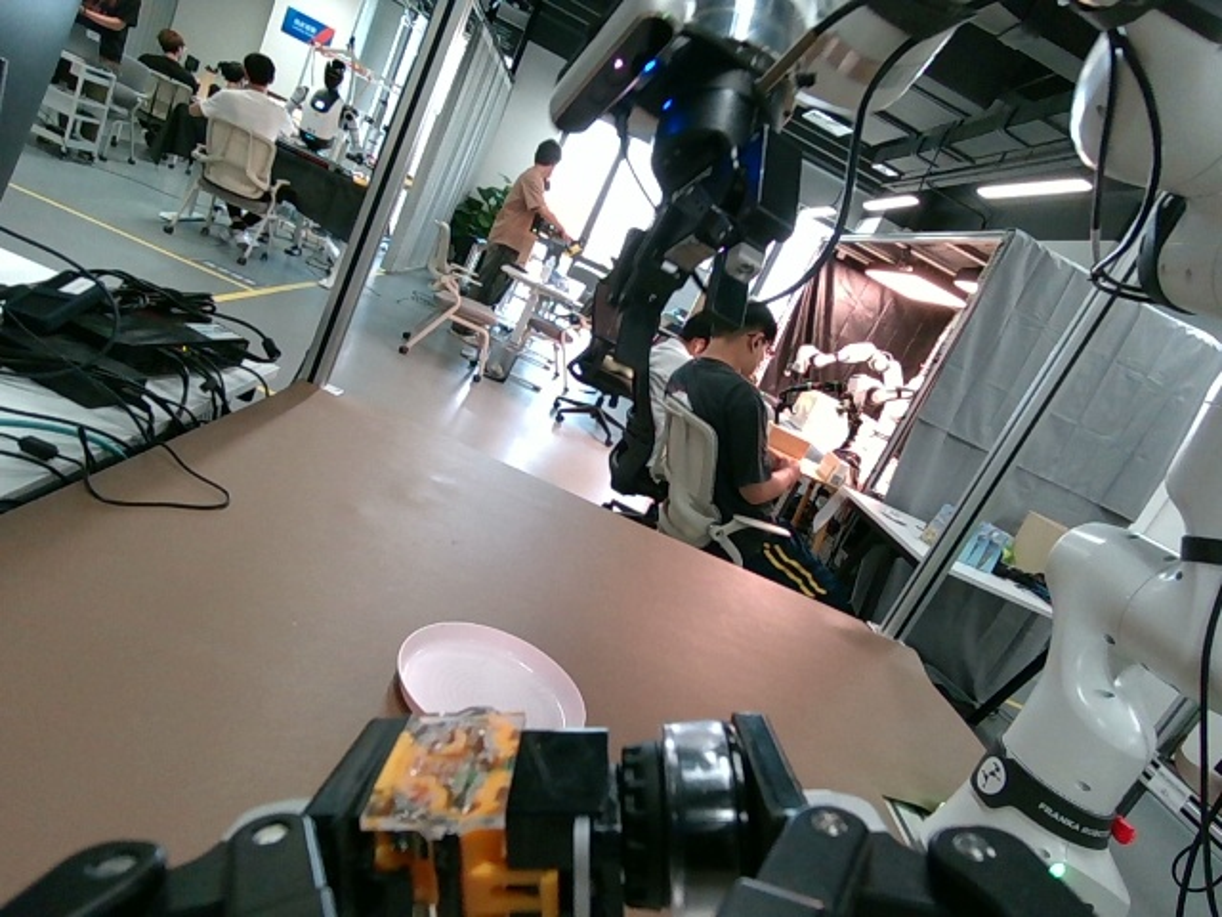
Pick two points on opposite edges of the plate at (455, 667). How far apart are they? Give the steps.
True span ≈ 18.0 cm
Edges: (397, 660), (575, 686)
Span in pixels = √((575 - 397)² + (686 - 660)²) = 180 px
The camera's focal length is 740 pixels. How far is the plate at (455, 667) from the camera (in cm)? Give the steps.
Distance from the camera = focal length · true span / span in pixels = 740 · 18.0 / 180 = 74.0 cm
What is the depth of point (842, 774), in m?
0.88
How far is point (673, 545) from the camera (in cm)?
141.5
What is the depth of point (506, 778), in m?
0.13
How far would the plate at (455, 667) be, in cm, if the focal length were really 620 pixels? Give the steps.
Distance from the camera = focal length · true span / span in pixels = 620 · 18.0 / 180 = 62.0 cm
